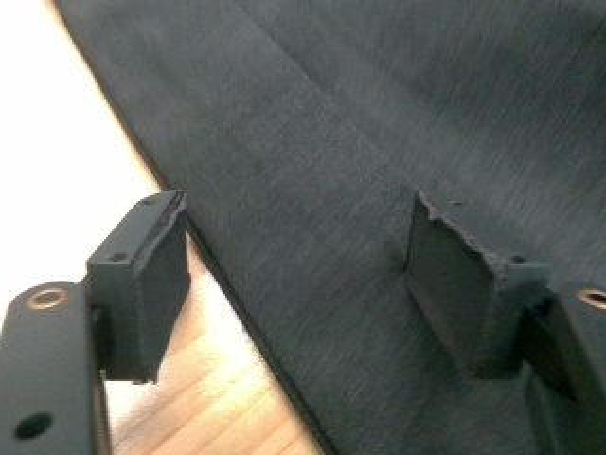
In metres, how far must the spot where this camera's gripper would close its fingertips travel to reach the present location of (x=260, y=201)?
0.014

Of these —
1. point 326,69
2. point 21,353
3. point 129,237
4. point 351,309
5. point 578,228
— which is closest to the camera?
point 21,353

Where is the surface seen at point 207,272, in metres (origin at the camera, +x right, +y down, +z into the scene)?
(-0.024, 0.011, 0.103)

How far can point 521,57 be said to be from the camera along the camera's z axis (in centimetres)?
14.6

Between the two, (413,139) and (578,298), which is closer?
(578,298)

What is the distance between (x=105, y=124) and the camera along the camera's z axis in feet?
0.428

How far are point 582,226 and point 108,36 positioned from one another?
6.75 inches

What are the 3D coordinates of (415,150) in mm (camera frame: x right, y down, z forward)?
(37, -26, 141)

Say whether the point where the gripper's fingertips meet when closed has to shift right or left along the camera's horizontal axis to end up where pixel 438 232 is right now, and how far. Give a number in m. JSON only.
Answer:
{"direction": "right", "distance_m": 0.033}

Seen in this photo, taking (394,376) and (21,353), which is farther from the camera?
(394,376)

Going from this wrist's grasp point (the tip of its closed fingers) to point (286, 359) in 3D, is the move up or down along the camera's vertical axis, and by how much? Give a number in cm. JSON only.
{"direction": "down", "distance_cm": 3.5}

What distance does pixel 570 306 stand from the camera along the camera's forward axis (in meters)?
0.069

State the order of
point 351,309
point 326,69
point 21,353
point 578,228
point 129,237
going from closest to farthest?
point 21,353, point 129,237, point 351,309, point 578,228, point 326,69

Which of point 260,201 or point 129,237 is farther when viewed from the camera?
point 260,201

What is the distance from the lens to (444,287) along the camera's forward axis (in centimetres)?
9.0

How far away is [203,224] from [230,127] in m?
0.040

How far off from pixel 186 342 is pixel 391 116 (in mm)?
105

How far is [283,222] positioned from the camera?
0.376 feet

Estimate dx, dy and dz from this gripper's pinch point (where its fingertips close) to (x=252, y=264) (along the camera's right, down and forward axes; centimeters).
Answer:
(-1.0, 1.4, -0.1)

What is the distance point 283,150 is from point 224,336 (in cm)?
6.1

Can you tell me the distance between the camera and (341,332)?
3.90 inches

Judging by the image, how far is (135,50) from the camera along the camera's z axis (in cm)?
15.2

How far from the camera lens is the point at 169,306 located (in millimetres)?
85

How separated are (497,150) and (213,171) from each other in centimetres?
9.2

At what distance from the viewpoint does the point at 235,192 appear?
0.395 feet

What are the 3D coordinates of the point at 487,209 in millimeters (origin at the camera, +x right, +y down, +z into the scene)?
(56, -6, 131)

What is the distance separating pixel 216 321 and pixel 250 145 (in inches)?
2.35
